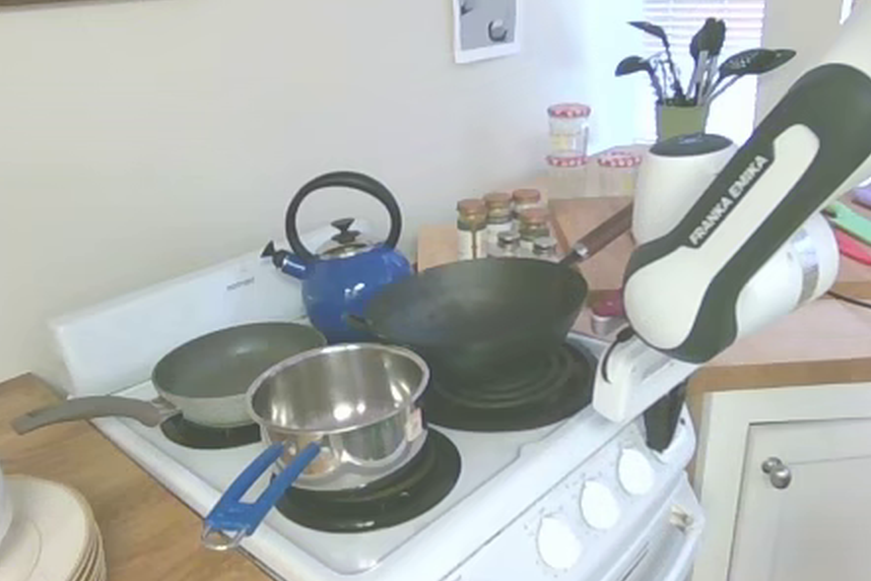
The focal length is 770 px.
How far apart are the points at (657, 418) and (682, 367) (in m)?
0.070
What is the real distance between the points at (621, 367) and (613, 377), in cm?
1.3
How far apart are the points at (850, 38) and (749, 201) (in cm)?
10.9
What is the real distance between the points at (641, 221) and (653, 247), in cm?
10.9
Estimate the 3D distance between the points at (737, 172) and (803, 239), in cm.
12.7
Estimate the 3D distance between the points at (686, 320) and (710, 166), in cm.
14.7
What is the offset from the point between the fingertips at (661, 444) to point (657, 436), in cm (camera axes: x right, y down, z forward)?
-1.0, -1.2, -1.8
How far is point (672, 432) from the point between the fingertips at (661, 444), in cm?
2.5
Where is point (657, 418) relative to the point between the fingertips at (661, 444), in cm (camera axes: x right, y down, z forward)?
-1.6, -3.4, -3.6
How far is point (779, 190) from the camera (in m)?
0.481
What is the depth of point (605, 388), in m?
0.720
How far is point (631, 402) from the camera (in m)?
0.724
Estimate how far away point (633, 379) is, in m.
0.710
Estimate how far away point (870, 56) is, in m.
0.437
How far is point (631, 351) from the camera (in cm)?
70.6
